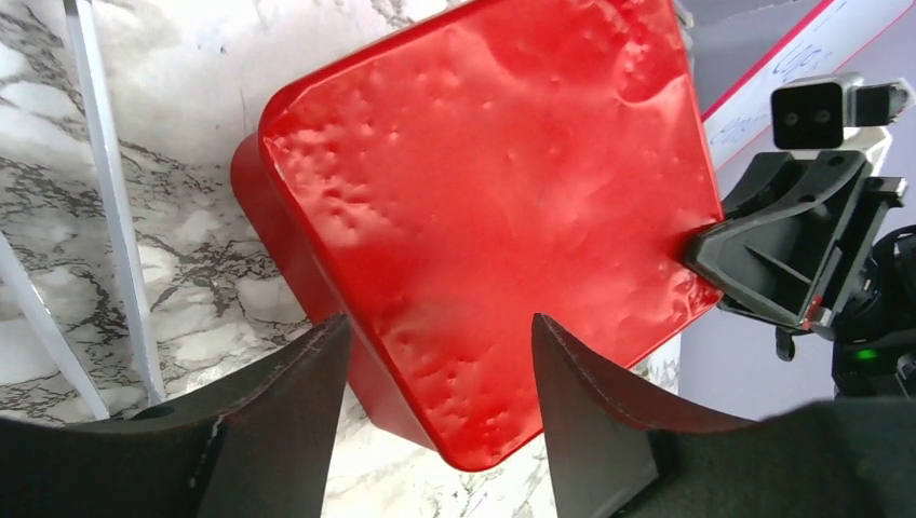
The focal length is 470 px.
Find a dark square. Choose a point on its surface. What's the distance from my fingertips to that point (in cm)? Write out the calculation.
Where the fingertips would meet: pixel (439, 323), depth ≈ 14.9 cm
Dark square: pixel (809, 121), depth ≈ 29.1 cm
Forward = object depth - fingertip depth = 29.1 - 14.9 = 14.2 cm
Right of the fingertips ≈ 22.5 cm
Down from the fingertips ≈ -10.9 cm
Total distance = √(forward² + right² + down²) = √(14.2² + 22.5² + (-10.9)²) = 28.8 cm
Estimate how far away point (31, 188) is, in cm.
15.0
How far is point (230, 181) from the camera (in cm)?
19.8
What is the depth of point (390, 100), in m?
0.16
